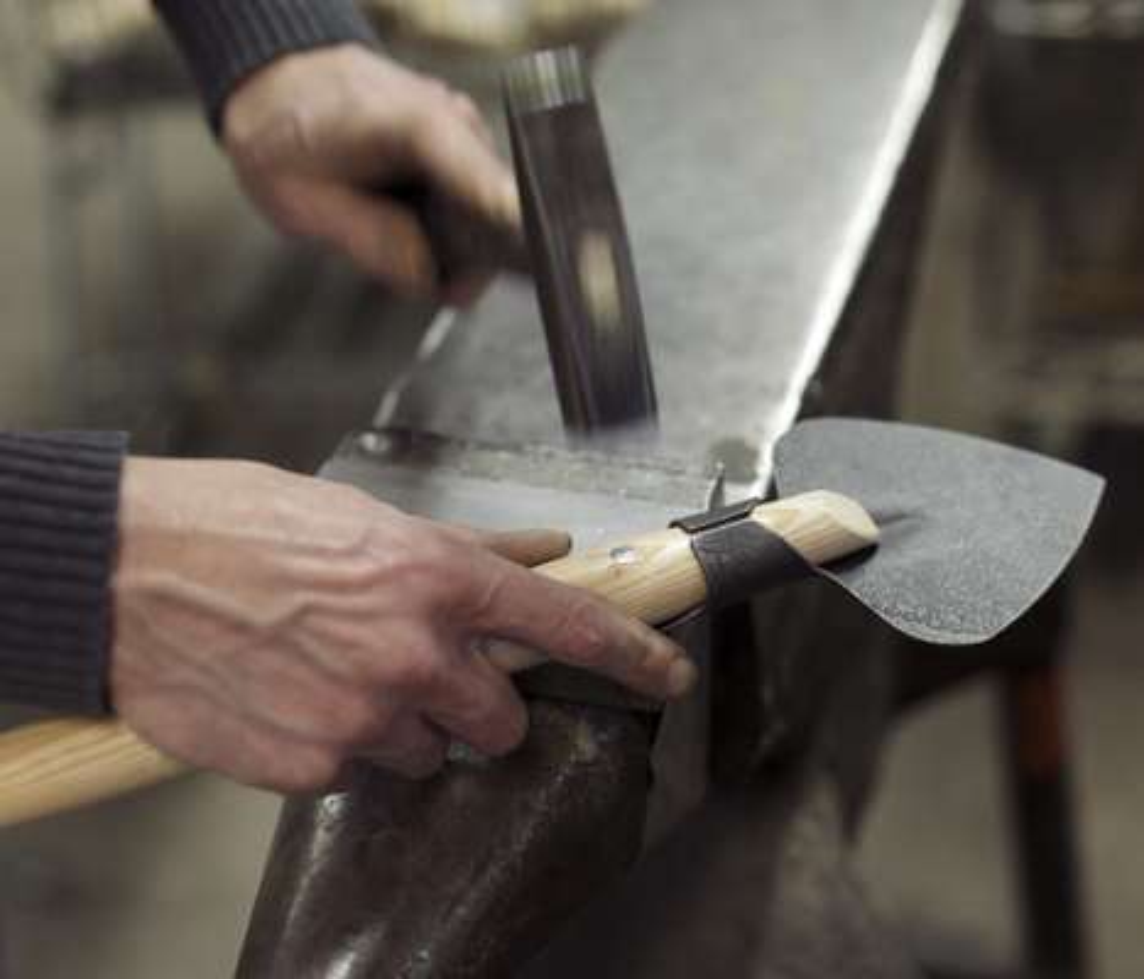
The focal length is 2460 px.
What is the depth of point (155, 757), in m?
0.668
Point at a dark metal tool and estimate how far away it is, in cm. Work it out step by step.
Location: (579, 245)
Edge pixels: (540, 55), (613, 431)
Span in pixels = sqrt((613 - 540)^2 + (431 - 55)^2) = 383 px
Actual span: about 11.7 cm
Distance from the camera = focal length * actual span / span in pixels = 2460 * 11.7 / 383 = 75.1 cm
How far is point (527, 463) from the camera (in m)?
0.764
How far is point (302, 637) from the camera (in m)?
0.651
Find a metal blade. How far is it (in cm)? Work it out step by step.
Location: (944, 522)
Edge pixels: (775, 456), (1064, 566)
Span in pixels = sqrt((1064 - 775)^2 + (566 - 456)^2) = 309 px
Actual span: about 9.2 cm
Distance from the camera = focal length * actual span / span in pixels = 2460 * 9.2 / 309 = 73.2 cm
